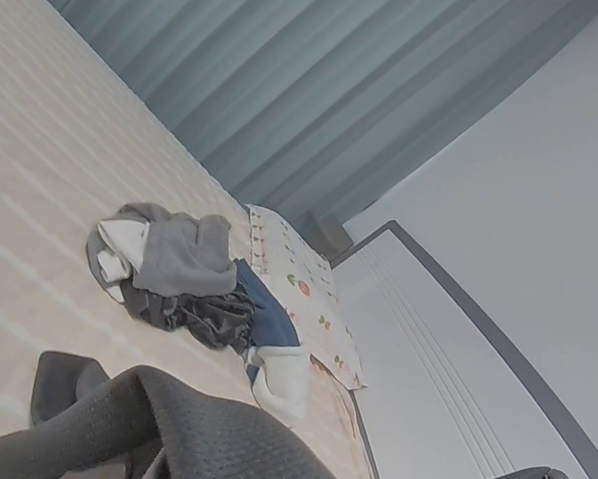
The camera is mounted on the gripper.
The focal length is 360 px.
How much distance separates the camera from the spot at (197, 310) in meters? 0.57
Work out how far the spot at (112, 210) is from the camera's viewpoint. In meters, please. 0.58
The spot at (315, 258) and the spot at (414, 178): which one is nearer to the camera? spot at (315, 258)
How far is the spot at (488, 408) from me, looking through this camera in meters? 0.75
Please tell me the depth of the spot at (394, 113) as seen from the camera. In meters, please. 1.71
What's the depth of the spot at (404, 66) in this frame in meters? 1.63
